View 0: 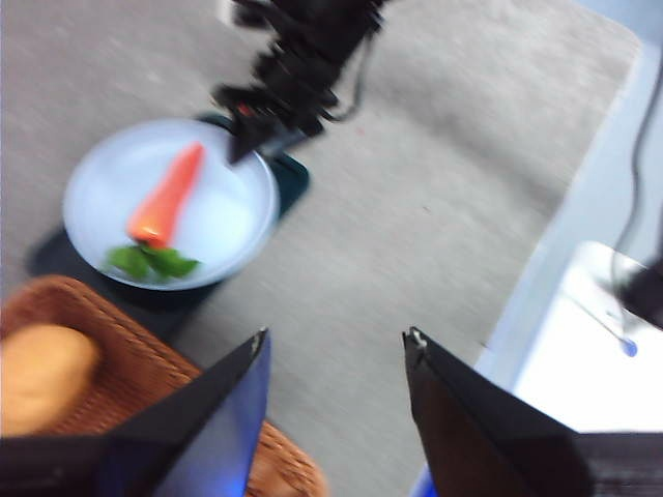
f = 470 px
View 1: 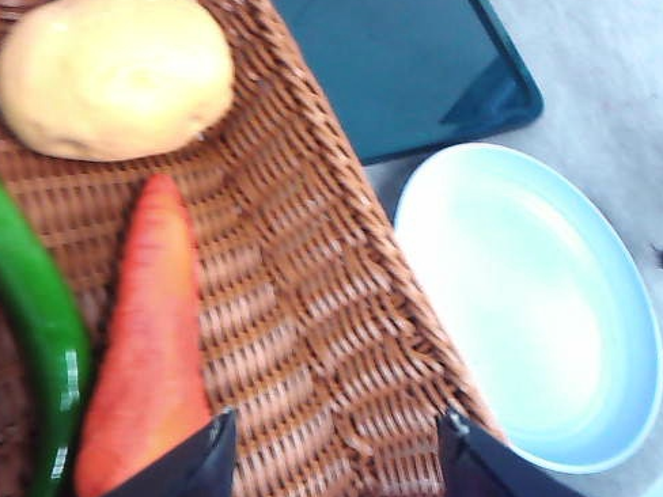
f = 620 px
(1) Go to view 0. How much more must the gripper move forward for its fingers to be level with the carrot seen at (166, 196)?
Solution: 359 mm
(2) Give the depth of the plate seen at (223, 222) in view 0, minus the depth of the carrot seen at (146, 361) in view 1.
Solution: 282 mm
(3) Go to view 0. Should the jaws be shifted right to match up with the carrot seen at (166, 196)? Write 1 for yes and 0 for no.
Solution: 0
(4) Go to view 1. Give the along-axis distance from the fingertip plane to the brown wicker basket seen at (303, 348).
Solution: 141 mm
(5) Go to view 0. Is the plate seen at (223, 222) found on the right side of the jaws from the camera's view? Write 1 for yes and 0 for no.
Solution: 0
